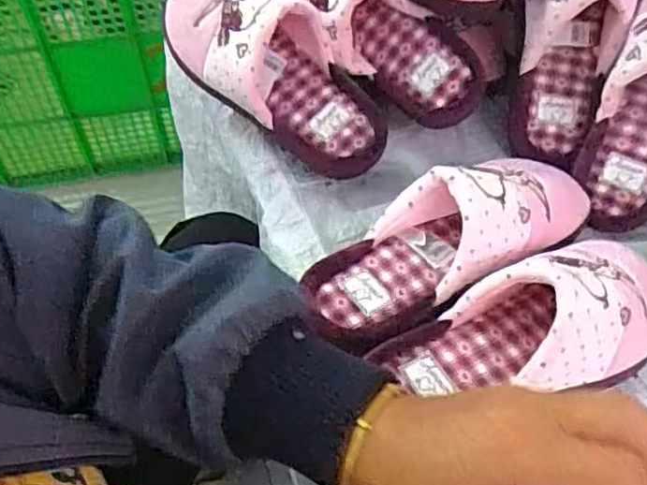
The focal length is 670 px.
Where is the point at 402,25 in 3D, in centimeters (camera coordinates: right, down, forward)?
(6.7, -18.5, 57.2)

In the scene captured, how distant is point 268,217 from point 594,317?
0.261m

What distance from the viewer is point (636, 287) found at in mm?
444

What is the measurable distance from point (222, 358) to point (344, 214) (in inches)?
9.79

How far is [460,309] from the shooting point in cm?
44.4

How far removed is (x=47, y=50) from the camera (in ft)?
3.393

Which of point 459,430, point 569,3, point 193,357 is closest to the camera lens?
point 459,430

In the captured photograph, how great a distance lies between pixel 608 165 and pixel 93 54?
0.809m

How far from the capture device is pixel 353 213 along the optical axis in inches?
21.31

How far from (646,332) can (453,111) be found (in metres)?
0.230

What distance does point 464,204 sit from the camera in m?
0.454

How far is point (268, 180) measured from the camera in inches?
22.32

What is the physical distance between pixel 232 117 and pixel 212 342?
32.8 centimetres

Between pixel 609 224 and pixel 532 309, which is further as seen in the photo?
pixel 609 224

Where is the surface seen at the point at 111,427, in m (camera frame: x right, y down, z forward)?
(-0.105, 0.092, 0.331)

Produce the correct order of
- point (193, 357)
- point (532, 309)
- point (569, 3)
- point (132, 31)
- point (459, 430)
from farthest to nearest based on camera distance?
point (132, 31) > point (569, 3) > point (532, 309) > point (193, 357) > point (459, 430)

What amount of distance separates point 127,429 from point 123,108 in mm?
884

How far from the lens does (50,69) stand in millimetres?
1063

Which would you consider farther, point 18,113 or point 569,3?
point 18,113

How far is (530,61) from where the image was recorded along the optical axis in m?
0.575

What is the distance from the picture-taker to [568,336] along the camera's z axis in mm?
400

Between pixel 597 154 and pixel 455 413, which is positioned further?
pixel 597 154

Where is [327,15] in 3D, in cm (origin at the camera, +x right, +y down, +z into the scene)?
(0.3, -18.6, 55.0)
